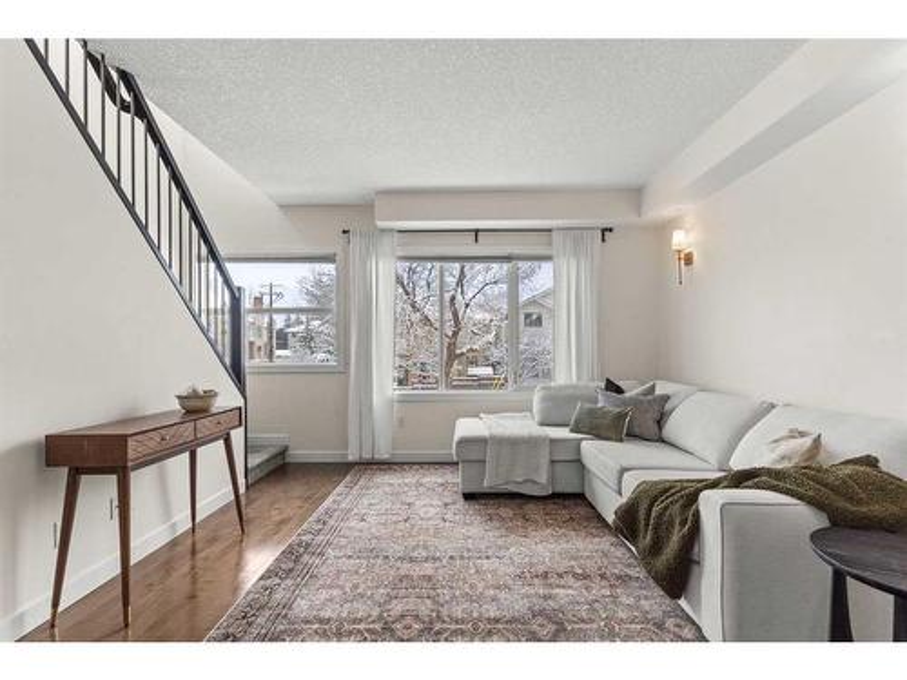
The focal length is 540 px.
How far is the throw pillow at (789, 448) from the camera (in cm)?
247.9
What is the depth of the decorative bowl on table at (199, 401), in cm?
306.1
